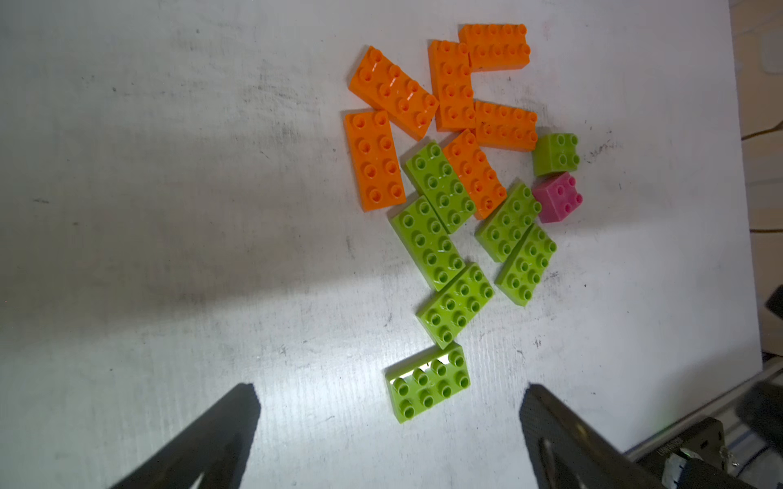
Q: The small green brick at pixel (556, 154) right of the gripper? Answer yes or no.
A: Yes
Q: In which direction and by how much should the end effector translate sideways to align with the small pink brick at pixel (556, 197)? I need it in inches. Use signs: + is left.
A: -5.7
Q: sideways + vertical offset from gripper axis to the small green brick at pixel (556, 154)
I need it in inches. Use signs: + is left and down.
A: [-5.7, -1.8]
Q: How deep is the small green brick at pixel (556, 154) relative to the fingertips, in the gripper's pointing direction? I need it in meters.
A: 0.181
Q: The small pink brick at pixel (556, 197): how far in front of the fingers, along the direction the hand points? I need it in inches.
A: 6.5
